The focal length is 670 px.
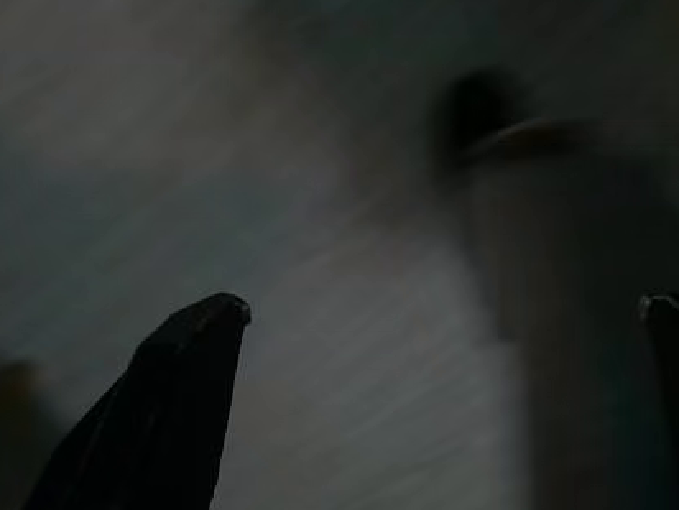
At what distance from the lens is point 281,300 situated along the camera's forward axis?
25.50 inches

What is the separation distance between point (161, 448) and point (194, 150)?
57.1cm

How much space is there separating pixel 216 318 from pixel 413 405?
0.584 m

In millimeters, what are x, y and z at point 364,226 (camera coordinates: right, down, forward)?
(23, -27, 623)

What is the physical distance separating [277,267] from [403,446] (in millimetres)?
223

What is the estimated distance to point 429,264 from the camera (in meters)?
0.621

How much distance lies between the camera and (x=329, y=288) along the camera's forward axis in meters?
0.639

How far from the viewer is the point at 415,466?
26.89 inches

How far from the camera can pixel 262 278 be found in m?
0.645

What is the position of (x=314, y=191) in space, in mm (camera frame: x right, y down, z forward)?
(-22, -58, 621)

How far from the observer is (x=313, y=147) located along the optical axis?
612 millimetres

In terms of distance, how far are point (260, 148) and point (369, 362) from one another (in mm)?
228

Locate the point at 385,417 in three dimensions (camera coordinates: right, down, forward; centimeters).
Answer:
(4.6, 16.1, 66.7)

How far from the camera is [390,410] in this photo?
664mm

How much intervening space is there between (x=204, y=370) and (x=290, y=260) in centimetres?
54.4

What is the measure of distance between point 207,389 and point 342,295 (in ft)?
1.786

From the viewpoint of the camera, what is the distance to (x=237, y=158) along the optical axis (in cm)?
62.3

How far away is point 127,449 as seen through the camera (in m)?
0.075
